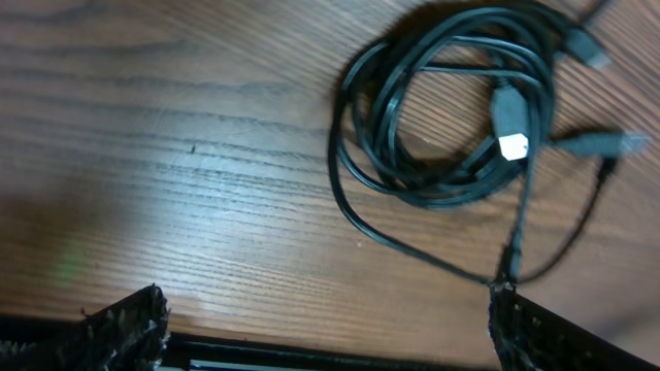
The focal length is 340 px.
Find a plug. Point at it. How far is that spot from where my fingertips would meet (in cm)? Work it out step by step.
Where the fingertips would meet: pixel (327, 304), depth ≈ 9.5 cm
Plug: pixel (509, 109), depth ≈ 16.8 cm
Forward = object depth - fingertip depth = 16.8 - 9.5 = 7.3 cm
Right of the fingertips ≈ 9.1 cm
Down from the fingertips ≈ -7.2 cm
Distance = sqrt(forward^2 + right^2 + down^2) = sqrt(7.3^2 + 9.1^2 + (-7.2)^2) = 13.7 cm
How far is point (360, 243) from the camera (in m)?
0.23
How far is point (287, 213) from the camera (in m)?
0.20
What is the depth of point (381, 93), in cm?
15.7
